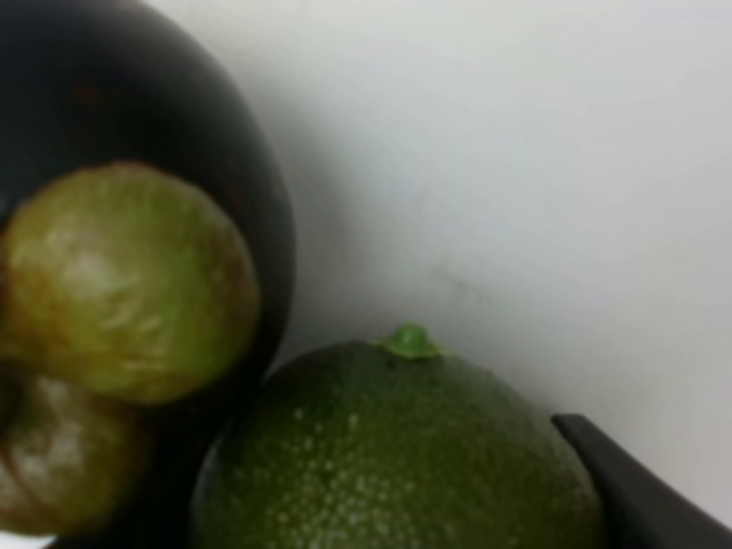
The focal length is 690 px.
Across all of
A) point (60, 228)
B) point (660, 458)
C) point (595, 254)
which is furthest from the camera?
point (595, 254)

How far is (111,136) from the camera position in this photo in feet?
0.240

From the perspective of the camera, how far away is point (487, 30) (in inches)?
4.29

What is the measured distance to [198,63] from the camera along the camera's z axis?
0.279 feet

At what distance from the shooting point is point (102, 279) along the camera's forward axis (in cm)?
6.8

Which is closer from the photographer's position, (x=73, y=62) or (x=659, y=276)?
(x=73, y=62)

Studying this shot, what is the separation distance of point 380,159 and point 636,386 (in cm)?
6.7

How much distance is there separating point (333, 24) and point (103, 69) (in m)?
0.043

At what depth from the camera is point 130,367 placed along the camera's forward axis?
7.1 centimetres

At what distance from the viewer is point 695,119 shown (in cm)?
11.6

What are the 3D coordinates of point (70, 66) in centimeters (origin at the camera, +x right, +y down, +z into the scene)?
(-3.1, -2.2, 7.4)

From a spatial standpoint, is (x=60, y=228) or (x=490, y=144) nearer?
(x=60, y=228)

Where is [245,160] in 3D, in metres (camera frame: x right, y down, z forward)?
(-0.015, -0.014, 0.085)

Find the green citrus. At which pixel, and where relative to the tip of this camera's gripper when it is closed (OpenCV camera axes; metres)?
[400, 458], offset (0.001, -0.009, -0.041)

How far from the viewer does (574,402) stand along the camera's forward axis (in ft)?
0.443

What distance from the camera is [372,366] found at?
0.298 feet

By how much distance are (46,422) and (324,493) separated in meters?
0.030

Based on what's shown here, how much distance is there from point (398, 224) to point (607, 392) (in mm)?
54
